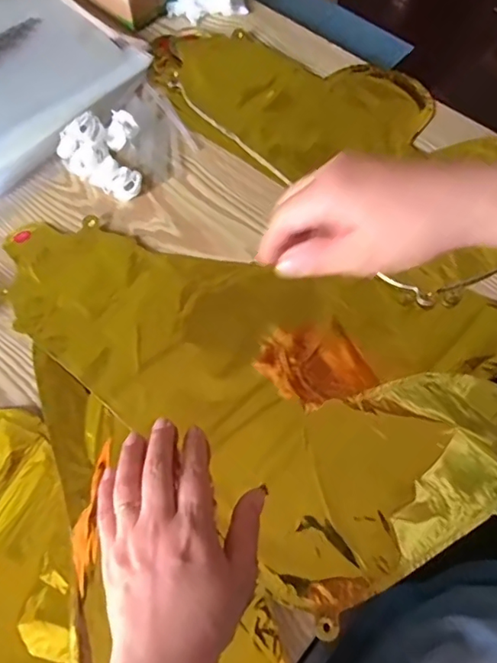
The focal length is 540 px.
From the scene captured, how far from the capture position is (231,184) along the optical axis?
0.500 metres

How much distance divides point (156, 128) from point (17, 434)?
0.312 meters

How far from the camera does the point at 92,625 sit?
343 millimetres

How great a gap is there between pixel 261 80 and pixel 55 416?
1.261 feet

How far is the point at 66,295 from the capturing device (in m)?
0.441

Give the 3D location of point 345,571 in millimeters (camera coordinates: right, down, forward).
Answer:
(64, 158, 356)

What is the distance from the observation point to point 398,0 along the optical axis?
2185 mm

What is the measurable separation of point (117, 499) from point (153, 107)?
1.242 feet

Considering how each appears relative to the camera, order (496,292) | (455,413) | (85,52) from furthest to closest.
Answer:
(85,52) > (496,292) > (455,413)

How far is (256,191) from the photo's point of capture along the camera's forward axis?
0.496 meters

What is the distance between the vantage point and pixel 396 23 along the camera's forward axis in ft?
7.510

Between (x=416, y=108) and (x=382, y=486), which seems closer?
(x=382, y=486)

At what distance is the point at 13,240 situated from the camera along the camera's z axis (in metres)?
0.464

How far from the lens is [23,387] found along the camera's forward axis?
411 mm

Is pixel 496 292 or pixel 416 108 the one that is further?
pixel 416 108

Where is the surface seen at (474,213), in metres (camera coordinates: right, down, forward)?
(0.117, -0.061, 0.273)

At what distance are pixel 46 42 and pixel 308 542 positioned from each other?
0.533 metres

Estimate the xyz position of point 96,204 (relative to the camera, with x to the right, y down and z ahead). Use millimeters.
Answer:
(-138, -116, 491)

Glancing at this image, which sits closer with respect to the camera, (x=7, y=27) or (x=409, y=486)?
(x=409, y=486)

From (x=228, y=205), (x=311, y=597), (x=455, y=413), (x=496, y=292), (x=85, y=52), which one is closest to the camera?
(x=311, y=597)

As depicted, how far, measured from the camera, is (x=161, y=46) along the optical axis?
0.581 metres

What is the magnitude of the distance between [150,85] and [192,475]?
0.403 meters

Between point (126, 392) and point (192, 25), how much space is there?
436 millimetres
